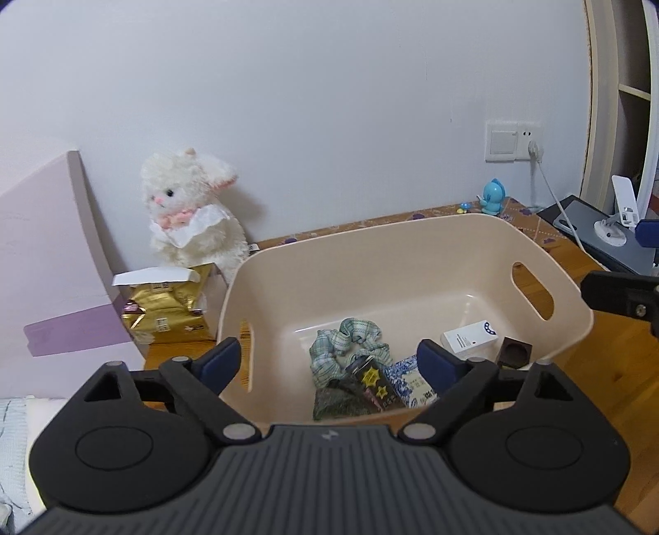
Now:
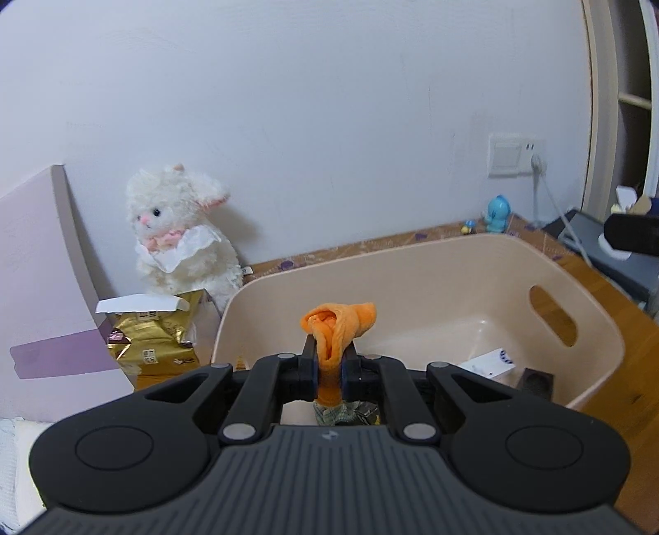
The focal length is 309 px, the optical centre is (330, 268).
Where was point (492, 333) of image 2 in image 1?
[478, 306]
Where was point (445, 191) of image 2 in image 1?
[442, 174]
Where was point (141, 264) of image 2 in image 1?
[154, 241]
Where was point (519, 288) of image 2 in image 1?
[504, 265]
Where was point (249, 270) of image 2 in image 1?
[255, 246]
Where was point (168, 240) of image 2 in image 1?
[180, 218]
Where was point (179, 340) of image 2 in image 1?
[190, 308]
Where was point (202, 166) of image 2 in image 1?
[211, 149]
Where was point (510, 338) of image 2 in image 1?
[494, 311]
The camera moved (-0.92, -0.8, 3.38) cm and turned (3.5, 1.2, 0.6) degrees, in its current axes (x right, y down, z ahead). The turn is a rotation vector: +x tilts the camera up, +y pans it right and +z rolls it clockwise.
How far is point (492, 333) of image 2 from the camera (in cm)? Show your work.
Match in image 1: (478, 306)
Lens distortion: too large to triangulate
Depth ≈ 32.0 cm
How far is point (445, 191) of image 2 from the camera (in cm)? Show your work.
Match in image 1: (442, 174)
Lens distortion: too large to triangulate
Depth ≈ 54.3 cm
